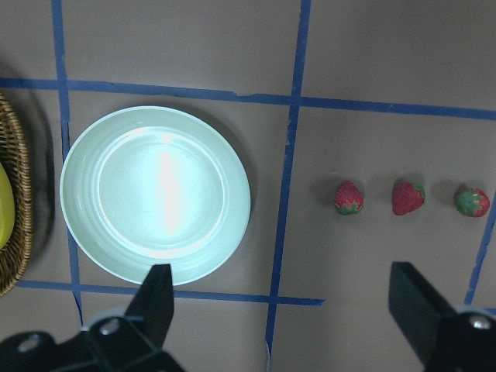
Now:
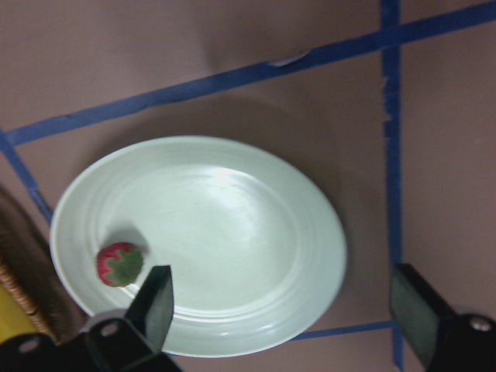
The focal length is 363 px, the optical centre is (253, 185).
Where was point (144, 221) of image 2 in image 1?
[128, 163]
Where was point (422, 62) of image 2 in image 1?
[309, 118]
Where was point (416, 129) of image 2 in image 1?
[301, 154]
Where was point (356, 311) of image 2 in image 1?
[244, 280]
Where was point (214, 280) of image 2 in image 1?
[156, 223]
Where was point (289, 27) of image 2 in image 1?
[248, 79]
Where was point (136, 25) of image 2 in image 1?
[172, 51]
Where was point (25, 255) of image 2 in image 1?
[31, 167]
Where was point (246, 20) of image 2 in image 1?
[228, 68]
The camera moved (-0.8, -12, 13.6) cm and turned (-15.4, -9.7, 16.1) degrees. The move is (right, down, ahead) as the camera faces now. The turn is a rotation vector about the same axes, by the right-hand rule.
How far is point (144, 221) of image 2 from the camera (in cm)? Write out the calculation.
In image 1: (128, 163)
Lens distortion: small
With the camera's turn undone = (128, 163) rotated by (15.4, 9.7, -16.1) degrees = (175, 93)
Parallax in y = 93 − 221 = -128 px
Pixels from centre = 93 − 185 = -92 px
Depth = (focal length × move down − pixels from centre × move ahead) ÷ parallax = (363 × (-12) − (-92) × 13.6) ÷ (-128) = (-4356 − (-1251.2)) ÷ (-128) = -3104.8 ÷ (-128) = 24.3 cm
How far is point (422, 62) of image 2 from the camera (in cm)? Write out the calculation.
In image 1: (309, 118)
Lens distortion: small
With the camera's turn undone = (309, 118) rotated by (15.4, 9.7, -16.1) degrees = (344, -20)
Parallax in y = -20 − 62 = -82 px
Pixels from centre = -20 − 185 = -205 px
Depth = (focal length × move down − pixels from centre × move ahead) ÷ parallax = (363 × (-12) − (-205) × 13.6) ÷ (-82) = (-4356 − (-2788)) ÷ (-82) = -1568 ÷ (-82) = 19.1 cm
